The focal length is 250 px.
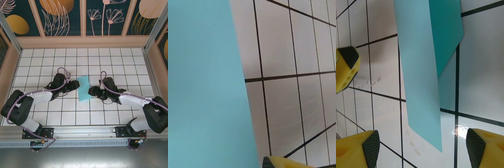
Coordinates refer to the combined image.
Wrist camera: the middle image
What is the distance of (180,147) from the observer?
0.17 metres

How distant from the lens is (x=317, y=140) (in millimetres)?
418

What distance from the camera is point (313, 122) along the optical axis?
0.41 meters

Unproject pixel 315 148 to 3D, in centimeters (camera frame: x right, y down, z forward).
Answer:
(9.8, 10.1, 40.7)

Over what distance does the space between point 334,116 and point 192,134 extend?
1.304 ft

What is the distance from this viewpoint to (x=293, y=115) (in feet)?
1.15

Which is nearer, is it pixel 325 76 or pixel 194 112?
pixel 194 112

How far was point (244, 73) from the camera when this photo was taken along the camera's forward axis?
0.844ft

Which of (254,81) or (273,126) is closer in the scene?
(254,81)

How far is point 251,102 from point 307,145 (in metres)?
0.16

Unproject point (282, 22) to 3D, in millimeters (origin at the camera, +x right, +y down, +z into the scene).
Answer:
(41, -86, 347)

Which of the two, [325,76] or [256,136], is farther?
[325,76]

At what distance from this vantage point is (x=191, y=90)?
0.17m

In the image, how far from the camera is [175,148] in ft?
0.53

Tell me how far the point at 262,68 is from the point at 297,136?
12.4 cm

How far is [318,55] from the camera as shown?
1.521ft

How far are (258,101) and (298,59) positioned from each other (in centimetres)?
13.7

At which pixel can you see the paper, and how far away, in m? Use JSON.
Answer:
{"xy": [169, 83], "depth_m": 0.162}
